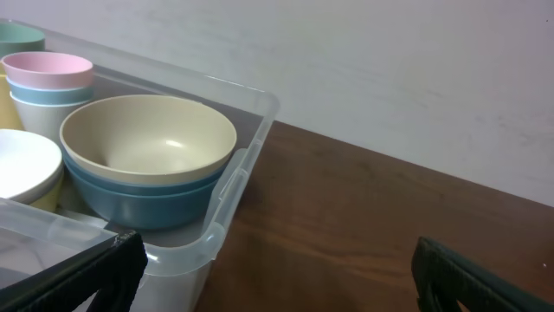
Left/right offset of the white bowl at (151, 139) with respect to the end effector?

Left by 0.162 m.

Left/right offset of the container at (183, 248) with respect to the end effector?

Left by 0.043 m.

How much further along its pointing direction must the tool tip go to reach the level of the container at (183, 248)?

0.030 m.

By how much should the gripper move forward to bring its tips level with the white bowl at (151, 139)?

0.265 m.

